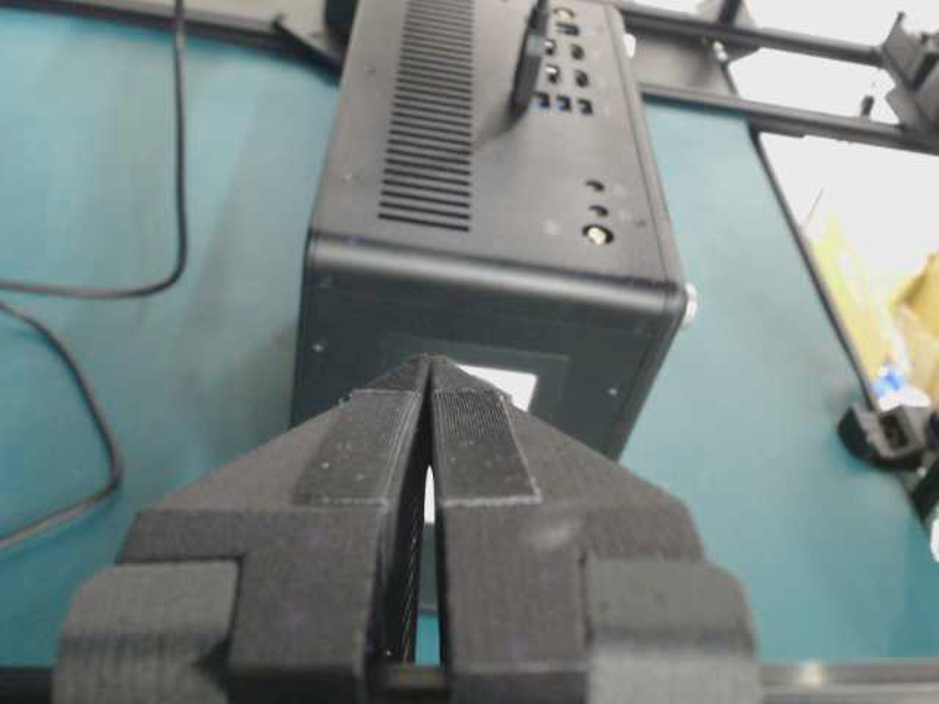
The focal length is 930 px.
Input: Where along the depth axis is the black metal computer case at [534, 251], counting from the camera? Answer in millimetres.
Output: 290 mm
